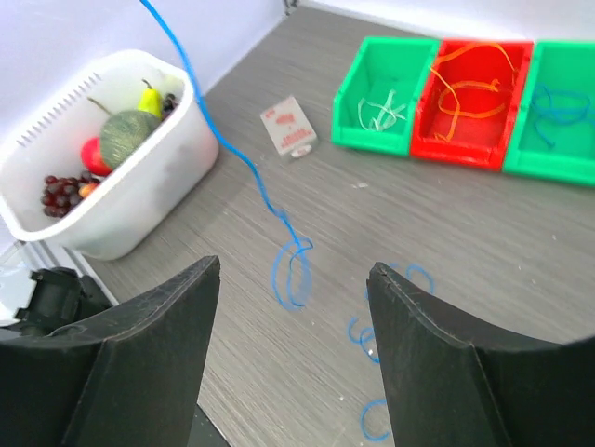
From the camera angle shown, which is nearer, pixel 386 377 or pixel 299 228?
pixel 386 377

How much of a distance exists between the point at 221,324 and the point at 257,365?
79 millimetres

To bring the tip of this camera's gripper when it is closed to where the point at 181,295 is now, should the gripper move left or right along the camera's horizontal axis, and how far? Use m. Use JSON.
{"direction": "left", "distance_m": 0.030}

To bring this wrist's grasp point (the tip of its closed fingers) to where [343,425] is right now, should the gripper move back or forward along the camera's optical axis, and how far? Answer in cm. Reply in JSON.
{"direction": "forward", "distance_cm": 25.5}

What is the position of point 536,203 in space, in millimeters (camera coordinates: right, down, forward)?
(303, -25, 459)

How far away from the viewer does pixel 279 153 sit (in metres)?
0.592

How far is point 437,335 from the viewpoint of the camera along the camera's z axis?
76 millimetres

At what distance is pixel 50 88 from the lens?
62.8 cm

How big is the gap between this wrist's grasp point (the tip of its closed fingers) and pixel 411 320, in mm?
65

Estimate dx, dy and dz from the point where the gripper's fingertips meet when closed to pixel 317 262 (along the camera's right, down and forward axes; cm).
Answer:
(2.9, 3.6, 35.9)

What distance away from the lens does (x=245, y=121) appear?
68.9 cm

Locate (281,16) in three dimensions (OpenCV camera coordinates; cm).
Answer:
(-4.3, -50.6, 88.6)

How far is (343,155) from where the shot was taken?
583 mm

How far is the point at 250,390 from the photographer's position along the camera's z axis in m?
0.452

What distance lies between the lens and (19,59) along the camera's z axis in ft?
1.896

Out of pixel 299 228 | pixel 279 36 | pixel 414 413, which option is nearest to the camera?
pixel 414 413

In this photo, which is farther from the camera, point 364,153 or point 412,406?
point 364,153

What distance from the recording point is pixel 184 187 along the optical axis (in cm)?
61.7

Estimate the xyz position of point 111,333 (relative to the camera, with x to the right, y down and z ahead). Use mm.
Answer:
(-37, 22, 72)

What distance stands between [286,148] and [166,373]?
1.718 ft

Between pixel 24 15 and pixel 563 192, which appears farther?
pixel 24 15

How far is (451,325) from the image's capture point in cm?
8.1

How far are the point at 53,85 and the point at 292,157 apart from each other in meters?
0.439

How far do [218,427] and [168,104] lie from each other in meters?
0.527

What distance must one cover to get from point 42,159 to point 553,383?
0.791m

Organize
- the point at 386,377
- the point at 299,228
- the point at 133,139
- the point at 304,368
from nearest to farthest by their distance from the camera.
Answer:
the point at 386,377 → the point at 304,368 → the point at 299,228 → the point at 133,139

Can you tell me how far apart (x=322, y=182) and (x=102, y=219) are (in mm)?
325
